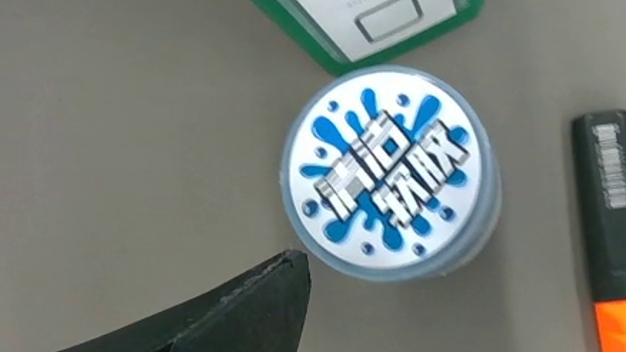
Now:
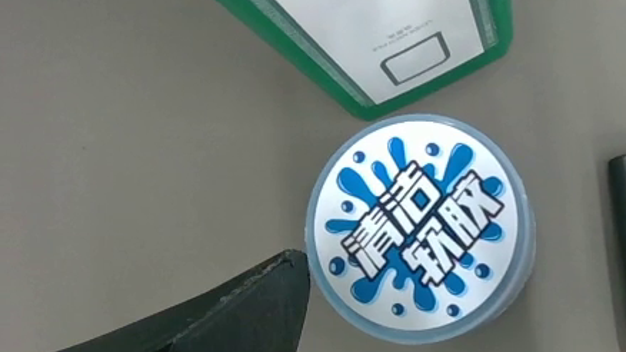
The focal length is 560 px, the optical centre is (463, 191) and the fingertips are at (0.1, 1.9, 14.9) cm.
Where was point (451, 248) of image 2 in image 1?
[418, 192]
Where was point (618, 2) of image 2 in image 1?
out of view
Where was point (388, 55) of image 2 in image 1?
[362, 11]
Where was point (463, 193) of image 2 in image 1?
[431, 142]
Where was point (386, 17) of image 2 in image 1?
out of view
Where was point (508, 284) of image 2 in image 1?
[470, 226]
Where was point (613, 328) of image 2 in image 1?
[572, 274]
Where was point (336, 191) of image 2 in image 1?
[310, 137]
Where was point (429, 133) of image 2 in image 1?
[400, 85]
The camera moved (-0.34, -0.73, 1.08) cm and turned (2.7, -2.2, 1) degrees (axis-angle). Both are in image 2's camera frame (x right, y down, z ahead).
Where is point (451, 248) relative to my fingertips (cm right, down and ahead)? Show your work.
Same point in image 1: (418, 192)
Lens distortion: small
With the camera's turn undone = (418, 192) rotated by (-2.7, 2.2, -1) degrees = (440, 219)
Shift in y = 219 - 248 = -29 px
Pixels from centre = 219 - 191 = 28 px
Depth = (focal length * move down - pixels from centre * move ahead) / shift = (560 * (-0.73) - 28 * 1.08) / (-29) = (-408.8 - 30.24) / (-29) = -439.04 / (-29) = 15.1 cm
Right of the camera = (x - centre x) * depth / focal length = (451 - 463) * 15.1 / 560 = -0.3 cm
Down from the camera = (y - centre y) * depth / focal length = (248 - 191) * 15.1 / 560 = 1.5 cm
From the fingertips = (right, down, depth) - fingertips = (-0.3, 1.5, 15.1) - (0.1, 1.9, 14.9) = (-0.4, -0.4, 0.2) cm
Between the fingers? yes
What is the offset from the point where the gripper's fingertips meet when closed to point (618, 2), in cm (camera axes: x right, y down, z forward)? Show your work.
Same point in image 1: out of view, so can't triangulate
Estimated depth: about 22.9 cm
Right of the camera = (x - centre x) * depth / focal length = (618 - 463) * 22.9 / 560 = 6.3 cm
Down from the camera = (y - centre y) * depth / focal length = (2 - 191) * 22.9 / 560 = -7.7 cm
From the fingertips = (right, down, depth) - fingertips = (6.3, -7.7, 22.9) - (0.1, 1.9, 14.9) = (6.2, -9.6, 8.0) cm
Between the fingers? no
